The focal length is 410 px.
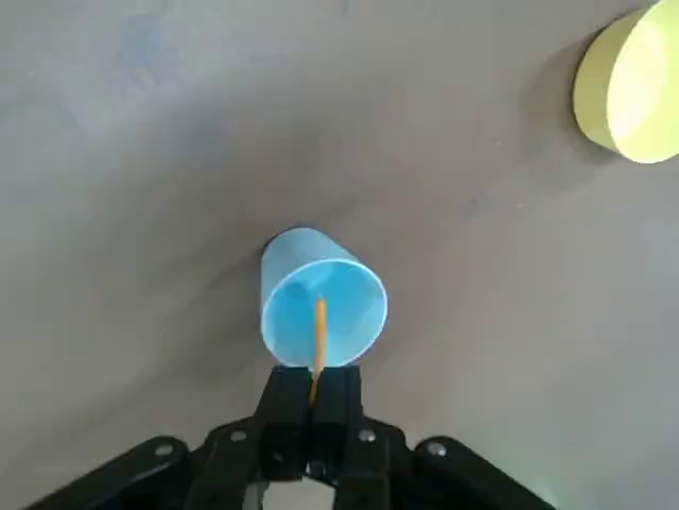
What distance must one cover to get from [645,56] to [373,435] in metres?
0.40

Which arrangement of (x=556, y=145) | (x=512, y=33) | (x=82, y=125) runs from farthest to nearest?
(x=556, y=145) → (x=512, y=33) → (x=82, y=125)

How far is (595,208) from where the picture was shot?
0.38 m

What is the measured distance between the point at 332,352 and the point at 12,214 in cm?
21.1

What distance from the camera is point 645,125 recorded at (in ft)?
1.15

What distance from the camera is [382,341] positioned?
36.2 cm

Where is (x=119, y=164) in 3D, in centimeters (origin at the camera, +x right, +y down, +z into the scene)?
(-13.8, -5.9, 25.2)

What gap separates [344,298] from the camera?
0.29 metres

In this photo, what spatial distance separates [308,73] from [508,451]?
1.502 ft

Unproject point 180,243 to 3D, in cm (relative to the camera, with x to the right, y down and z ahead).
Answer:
(-11.1, -1.1, 28.0)

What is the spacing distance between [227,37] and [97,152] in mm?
105

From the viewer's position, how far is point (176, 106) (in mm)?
250

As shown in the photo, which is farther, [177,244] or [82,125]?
[177,244]

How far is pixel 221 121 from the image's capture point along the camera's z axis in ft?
0.85

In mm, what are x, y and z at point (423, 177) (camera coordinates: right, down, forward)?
(63, -63, 317)

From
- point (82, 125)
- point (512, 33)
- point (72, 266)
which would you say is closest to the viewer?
point (82, 125)

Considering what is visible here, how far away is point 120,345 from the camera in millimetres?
293

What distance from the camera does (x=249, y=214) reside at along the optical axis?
28.7 centimetres

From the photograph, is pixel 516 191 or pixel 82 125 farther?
pixel 516 191

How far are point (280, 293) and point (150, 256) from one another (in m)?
0.09

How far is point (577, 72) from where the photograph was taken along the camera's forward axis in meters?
0.32

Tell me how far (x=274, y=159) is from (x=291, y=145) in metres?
0.01

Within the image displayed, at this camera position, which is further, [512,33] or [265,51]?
[512,33]
